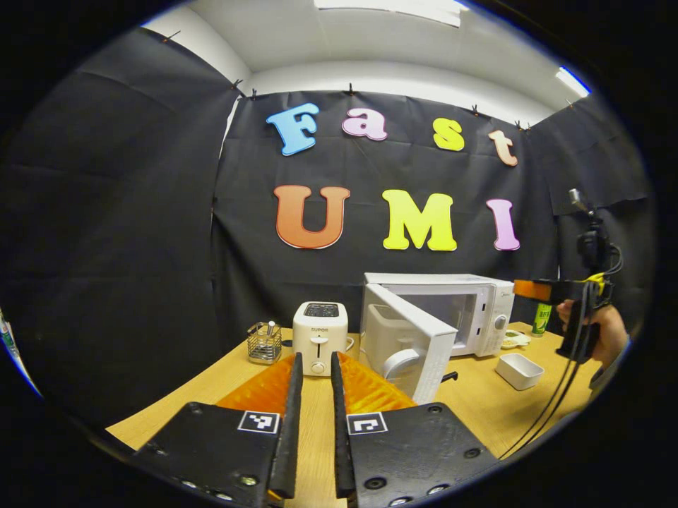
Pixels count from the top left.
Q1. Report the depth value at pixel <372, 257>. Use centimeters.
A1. 86.7

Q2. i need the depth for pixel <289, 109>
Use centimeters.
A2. 89.1

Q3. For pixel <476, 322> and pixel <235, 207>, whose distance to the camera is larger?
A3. pixel <235, 207>

